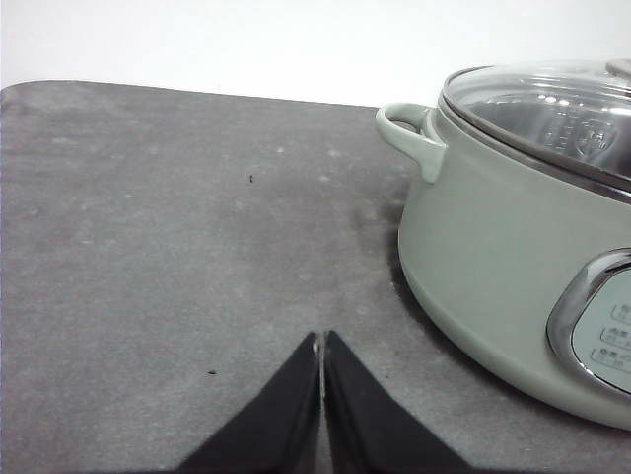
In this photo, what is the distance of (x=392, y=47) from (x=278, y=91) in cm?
18.9

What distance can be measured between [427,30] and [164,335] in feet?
1.982

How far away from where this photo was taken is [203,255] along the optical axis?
348mm

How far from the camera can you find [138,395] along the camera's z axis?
0.239 metres

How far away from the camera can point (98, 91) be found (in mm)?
649

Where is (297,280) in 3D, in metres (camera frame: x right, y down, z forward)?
(-0.023, 0.033, 0.334)

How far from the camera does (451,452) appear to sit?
7.5 centimetres

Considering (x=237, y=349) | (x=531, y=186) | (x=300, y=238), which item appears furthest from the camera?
(x=300, y=238)

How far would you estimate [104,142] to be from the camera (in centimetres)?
50.1

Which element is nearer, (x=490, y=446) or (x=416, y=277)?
(x=490, y=446)

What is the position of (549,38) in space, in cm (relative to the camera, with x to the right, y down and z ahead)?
(34.5, -30.9, 70.1)

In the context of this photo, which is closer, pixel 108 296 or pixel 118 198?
pixel 108 296

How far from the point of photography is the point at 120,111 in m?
0.591

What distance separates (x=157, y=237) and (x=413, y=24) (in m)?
0.520

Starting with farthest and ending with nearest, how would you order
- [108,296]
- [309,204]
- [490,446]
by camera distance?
[309,204] → [108,296] → [490,446]

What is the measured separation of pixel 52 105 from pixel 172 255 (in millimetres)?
383

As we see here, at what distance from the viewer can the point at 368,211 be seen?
0.435 m

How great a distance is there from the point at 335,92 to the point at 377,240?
403 mm

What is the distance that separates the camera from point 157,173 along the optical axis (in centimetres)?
45.4

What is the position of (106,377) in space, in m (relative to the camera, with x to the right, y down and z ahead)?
(-0.121, 0.077, 0.246)

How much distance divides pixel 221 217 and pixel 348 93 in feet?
1.344

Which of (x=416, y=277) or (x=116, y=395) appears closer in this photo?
(x=116, y=395)

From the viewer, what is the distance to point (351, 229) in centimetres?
40.3
